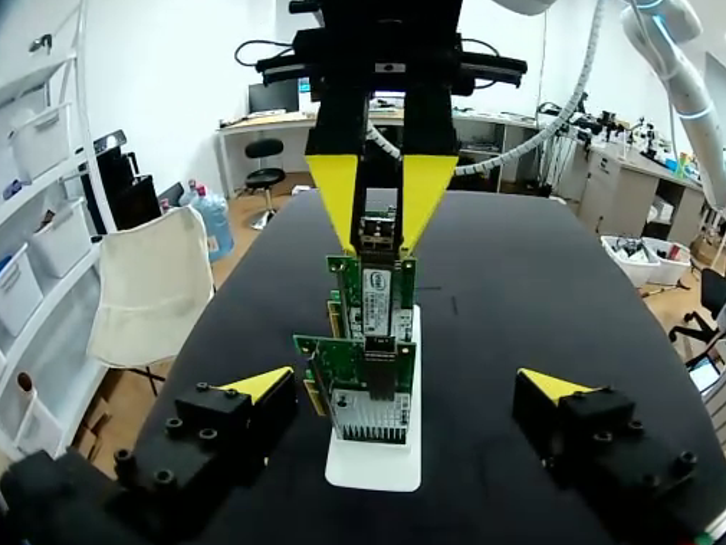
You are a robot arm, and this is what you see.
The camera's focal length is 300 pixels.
**Distance of the surface at (483, 504) from the lens?
[A] 15.7 inches
[B] 34.3 inches
[C] 3.3 inches
[D] 7.1 inches**
D

**By what amount is the surface at (620, 151) deeper than the surface at (522, 337)?
[A] 76.6 inches
[B] 41.4 inches**
B

**what's the real distance the surface at (292, 102) to the surface at (643, 268)
[A] 28.8 inches
[B] 61.9 inches
[C] 133.0 inches**
C

**What depth does the camera see the surface at (643, 268) at?
[A] 10.6 inches
[B] 22.9 inches
[C] 4.9 inches
[D] 49.5 inches**
D

**What's the depth to the surface at (325, 486)?
[A] 2.4 inches
[B] 4.5 inches
[C] 8.2 inches**
C

**What's the distance from my viewpoint to the surface at (329, 518)?
[A] 7.3 inches
[B] 5.0 inches**
A

